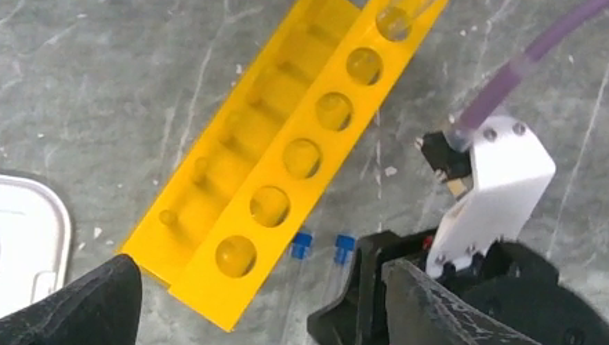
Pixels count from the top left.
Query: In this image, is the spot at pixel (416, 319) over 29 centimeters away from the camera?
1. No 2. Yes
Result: 1
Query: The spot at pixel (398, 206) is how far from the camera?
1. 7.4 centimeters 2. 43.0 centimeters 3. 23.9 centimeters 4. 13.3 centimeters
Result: 2
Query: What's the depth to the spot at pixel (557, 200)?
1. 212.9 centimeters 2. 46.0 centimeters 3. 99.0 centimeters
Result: 2
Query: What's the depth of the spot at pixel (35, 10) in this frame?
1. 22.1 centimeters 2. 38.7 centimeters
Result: 2
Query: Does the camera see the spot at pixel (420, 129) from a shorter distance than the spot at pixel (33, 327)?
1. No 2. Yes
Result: 1
